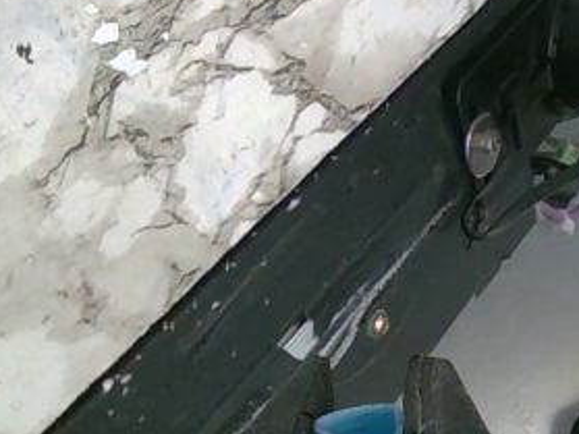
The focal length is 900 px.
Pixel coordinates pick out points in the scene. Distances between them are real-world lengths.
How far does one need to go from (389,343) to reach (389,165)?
7.7 cm

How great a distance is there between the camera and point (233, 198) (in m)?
0.302

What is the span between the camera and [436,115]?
38.4cm

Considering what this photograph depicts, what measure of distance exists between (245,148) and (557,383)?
32.4 cm

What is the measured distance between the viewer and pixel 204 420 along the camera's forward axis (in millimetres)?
308

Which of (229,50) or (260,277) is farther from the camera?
(260,277)

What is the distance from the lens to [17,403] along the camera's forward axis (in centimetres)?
25.4

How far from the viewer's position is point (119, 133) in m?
0.264

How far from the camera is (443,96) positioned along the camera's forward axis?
0.384m

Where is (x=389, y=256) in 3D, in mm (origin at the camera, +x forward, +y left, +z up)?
(373, -42, -17)

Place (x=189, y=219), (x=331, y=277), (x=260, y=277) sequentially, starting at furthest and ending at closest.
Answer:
(x=331, y=277), (x=260, y=277), (x=189, y=219)

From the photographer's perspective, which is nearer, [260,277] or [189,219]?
[189,219]

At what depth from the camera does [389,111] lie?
35.8 cm

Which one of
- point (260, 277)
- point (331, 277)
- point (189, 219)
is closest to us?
point (189, 219)

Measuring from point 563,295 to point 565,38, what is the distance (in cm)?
16.9

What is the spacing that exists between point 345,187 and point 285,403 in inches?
9.13

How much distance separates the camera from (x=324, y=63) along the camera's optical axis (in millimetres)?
324

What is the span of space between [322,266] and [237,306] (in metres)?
0.045

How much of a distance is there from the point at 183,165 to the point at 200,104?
0.063 ft

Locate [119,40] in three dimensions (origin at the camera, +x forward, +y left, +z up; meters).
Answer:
(0.258, 0.046, 0.048)

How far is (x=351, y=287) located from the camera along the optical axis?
0.359 m

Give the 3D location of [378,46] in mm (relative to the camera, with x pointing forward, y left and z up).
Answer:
(346, -35, 65)
